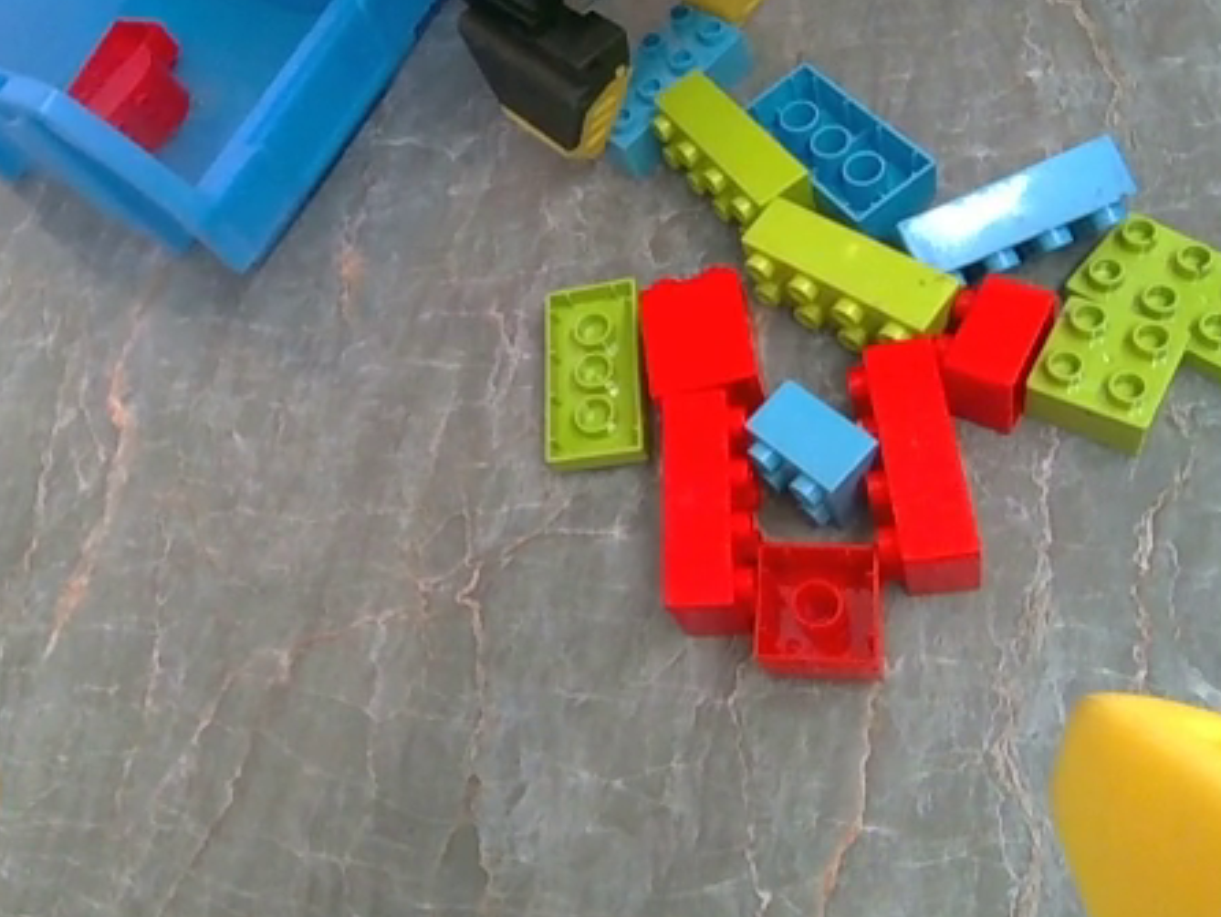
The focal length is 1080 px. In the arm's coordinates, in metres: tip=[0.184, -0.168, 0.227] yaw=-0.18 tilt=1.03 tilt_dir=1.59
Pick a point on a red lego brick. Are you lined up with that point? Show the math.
Red lego brick: at (929, 529)
Spot straight below the gripper: (814, 907)
Gap right in the image ≈ 0.045 m
Gap up in the image ≈ 0.083 m
Image right, in the arm's axes = (cos(yaw), sin(yaw)) = (cos(-0.18), sin(-0.18)) = (0.984, -0.179)
Image up, in the arm's axes = (-sin(yaw), cos(yaw)) = (0.179, 0.984)
Move = gap right × image right + gap up × image up = 0.045 × (0.984, -0.179) + 0.083 × (0.179, 0.984) = (0.059, 0.074) m
Target = tip + move = (0.184, -0.168) + (0.059, 0.074) = (0.243, -0.094) m
Distance to move = √(0.059² + 0.074²) = 0.095 m
Lined up (within 0.02 m)? 0.095 ≥ 0.02, so no
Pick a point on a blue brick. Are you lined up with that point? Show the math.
Blue brick: at (811, 455)
Spot straight below the gripper: (814, 907)
Gap right in the image ≈ 0.019 m
Gap up in the image ≈ 0.108 m
Image right, in the arm's axes = (cos(yaw), sin(yaw)) = (cos(-0.18), sin(-0.18)) = (0.984, -0.179)
Image up, in the arm's axes = (-sin(yaw), cos(yaw)) = (0.179, 0.984)
Move = gap right × image right + gap up × image up = 0.019 × (0.984, -0.179) + 0.108 × (0.179, 0.984) = (0.038, 0.103) m
Target = tip + move = (0.184, -0.168) + (0.038, 0.103) = (0.222, -0.065) m
Distance to move = √(0.038² + 0.103²) = 0.110 m
Lined up (within 0.02 m)? 0.110 ≥ 0.02, so no
